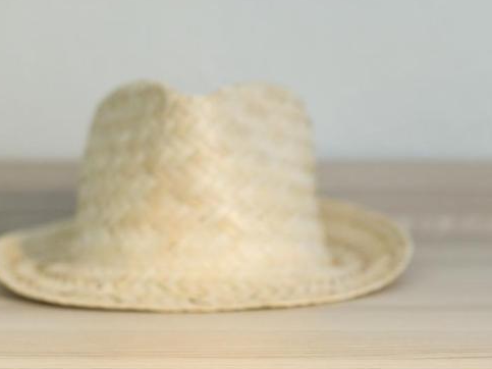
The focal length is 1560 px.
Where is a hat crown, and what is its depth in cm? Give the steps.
Location: (202, 171)
Edges: (83, 163), (314, 179)
Apparent size = sqrt((314 - 83)^2 + (179 - 163)^2) = 232 px
True size ≈ 13.6 cm
Depth = focal length * true size / apparent size = 1560 * 13.6 / 232 = 91.4 cm
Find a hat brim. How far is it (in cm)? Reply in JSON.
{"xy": [132, 290], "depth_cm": 89.2}
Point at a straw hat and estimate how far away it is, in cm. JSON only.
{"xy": [202, 213], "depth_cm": 90.7}
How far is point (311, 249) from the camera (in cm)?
94.5
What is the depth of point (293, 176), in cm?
94.0
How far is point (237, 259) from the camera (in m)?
0.912
